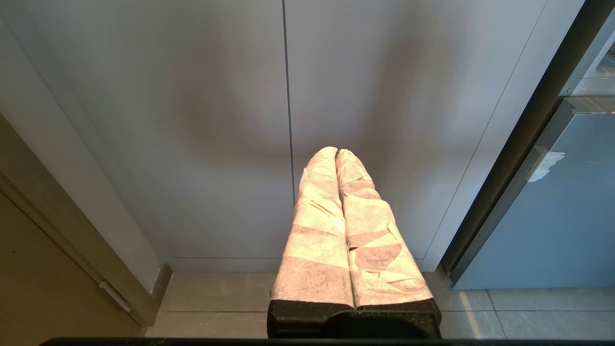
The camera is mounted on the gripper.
(1) Of pixel (x=501, y=293) and the cabinet doors at (x=192, y=119), which one is farther from the camera?
Solution: Pixel (x=501, y=293).
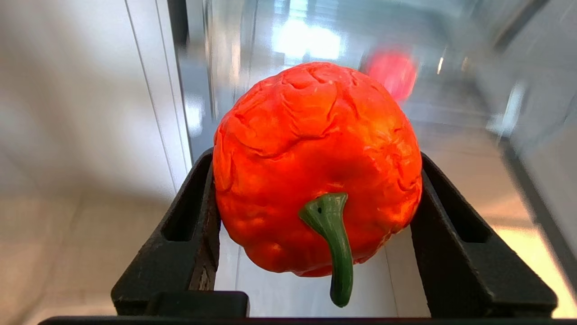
(2) Of pixel (x=323, y=294) and pixel (x=230, y=58), which one is farther from the camera?
Solution: Pixel (x=323, y=294).
